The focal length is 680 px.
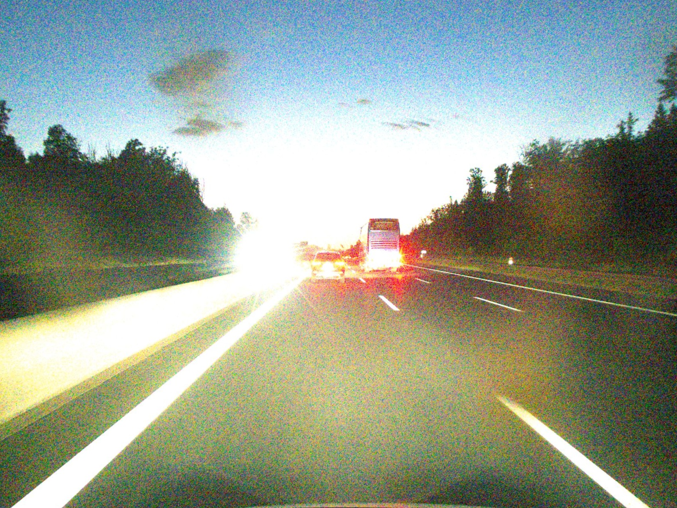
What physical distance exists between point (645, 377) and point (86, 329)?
279 inches

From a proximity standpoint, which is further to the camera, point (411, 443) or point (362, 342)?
point (362, 342)

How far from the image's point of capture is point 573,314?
17387mm

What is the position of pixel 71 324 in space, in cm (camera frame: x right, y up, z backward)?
(-319, -80, -818)

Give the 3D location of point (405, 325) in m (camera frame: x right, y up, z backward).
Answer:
(1.43, -1.45, -14.55)

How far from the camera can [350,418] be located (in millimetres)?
6351

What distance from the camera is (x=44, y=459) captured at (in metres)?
4.95

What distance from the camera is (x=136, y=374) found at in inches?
333

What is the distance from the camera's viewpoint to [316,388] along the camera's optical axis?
308 inches

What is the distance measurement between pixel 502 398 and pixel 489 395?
17 centimetres

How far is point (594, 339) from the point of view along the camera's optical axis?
12.4 meters

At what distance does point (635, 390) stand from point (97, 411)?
5.75 metres

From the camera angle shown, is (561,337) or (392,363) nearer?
(392,363)

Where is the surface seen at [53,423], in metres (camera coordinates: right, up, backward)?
(-2.51, -1.42, -6.03)

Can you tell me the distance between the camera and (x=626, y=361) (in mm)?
9841

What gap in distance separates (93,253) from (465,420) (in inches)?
2897

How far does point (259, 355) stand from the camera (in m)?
10.0

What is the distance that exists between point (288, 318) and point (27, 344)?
365 inches

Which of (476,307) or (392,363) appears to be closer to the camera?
(392,363)

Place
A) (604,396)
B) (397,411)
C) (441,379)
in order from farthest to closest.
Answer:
(441,379), (604,396), (397,411)

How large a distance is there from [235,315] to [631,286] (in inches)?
776

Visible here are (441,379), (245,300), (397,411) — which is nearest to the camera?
(397,411)

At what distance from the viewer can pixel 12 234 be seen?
2384 inches
